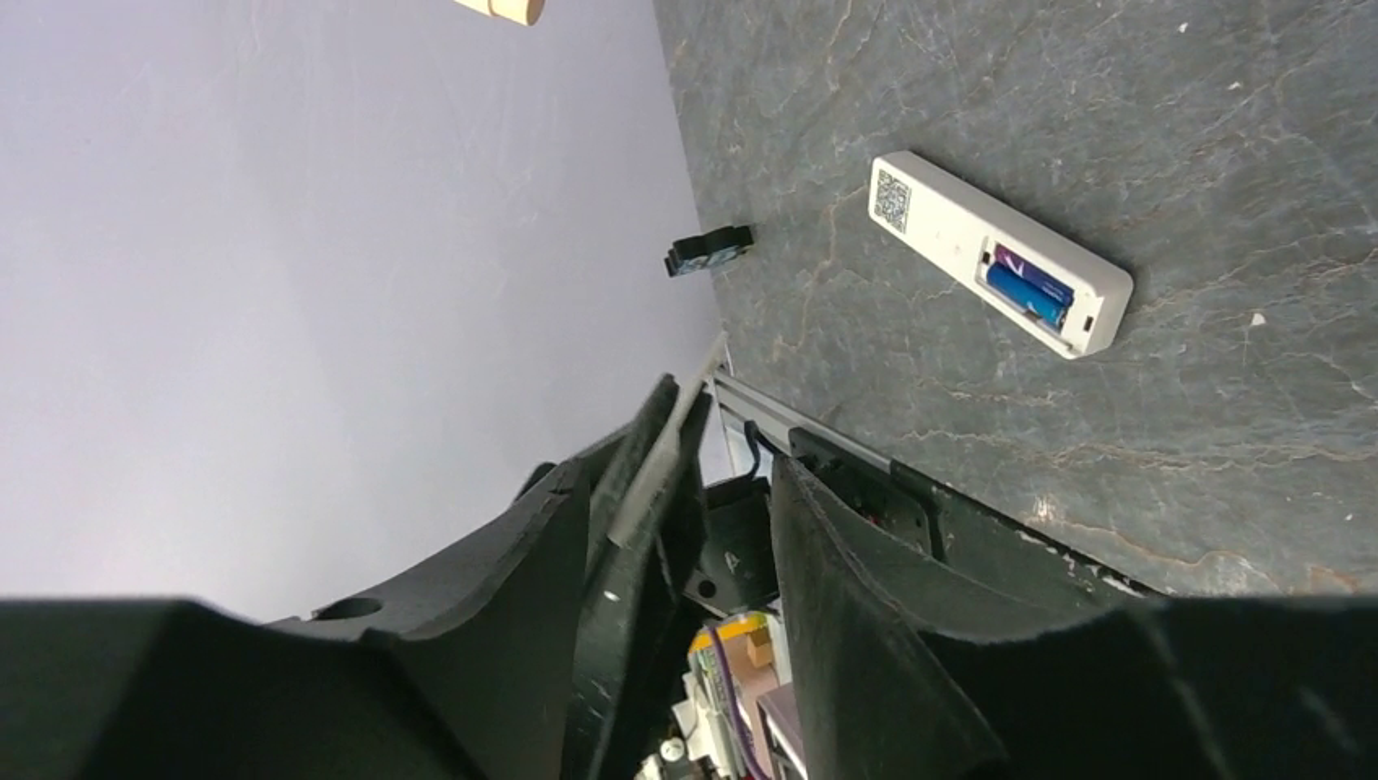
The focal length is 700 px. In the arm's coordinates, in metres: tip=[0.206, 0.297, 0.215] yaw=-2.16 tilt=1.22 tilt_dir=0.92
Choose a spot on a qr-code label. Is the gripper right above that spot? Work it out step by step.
Qr-code label: pixel (892, 190)
Going straight down, the gripper lands at: (1362, 267)
Error right in the image: about -0.178 m
Error up in the image: about -0.072 m (measured parallel to the ground, though from here the point appears above the landing spot)
Image right, in the arm's axes = (cos(yaw), sin(yaw)) = (cos(-2.16), sin(-2.16)) = (-0.556, -0.831)
Image up, in the arm's axes = (-sin(yaw), cos(yaw)) = (0.831, -0.556)
Move = error right * image right + error up * image up = -0.178 * (-0.556, -0.831) + (-0.072) * (0.831, -0.556) = (0.039, 0.188) m
New position = tip + move = (0.206, 0.297) + (0.039, 0.188) = (0.245, 0.485) m
Distance to move = sqrt(0.039^2 + 0.188^2) = 0.192 m
Lined up (within 0.02 m)? 0.192 >= 0.02, so no
